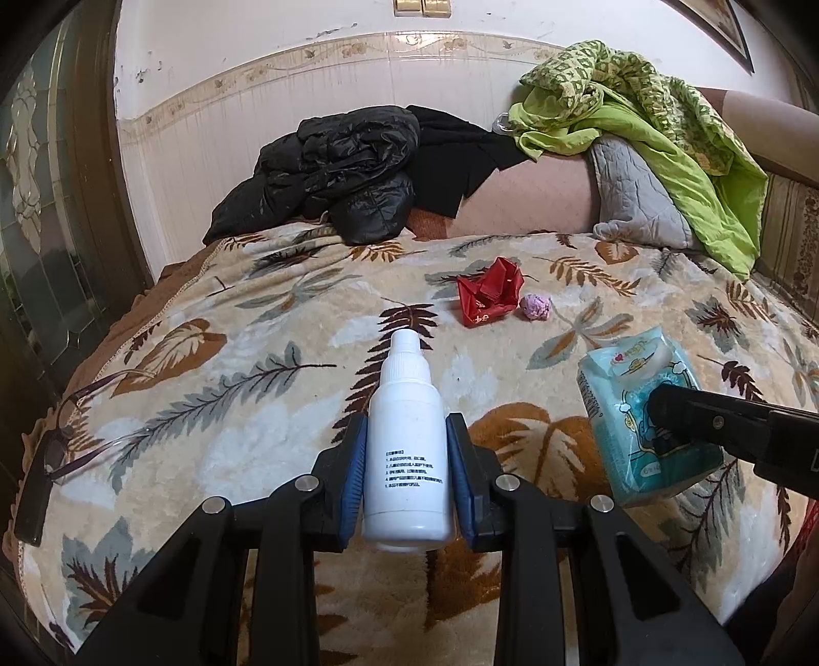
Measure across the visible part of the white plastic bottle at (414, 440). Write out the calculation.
Physical span: about 2.7 cm
Opposite edges: (367, 440), (446, 440)
Apparent span = 446 - 367 = 79 px
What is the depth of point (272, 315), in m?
0.370
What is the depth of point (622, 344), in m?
0.129
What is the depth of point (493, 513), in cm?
7.1
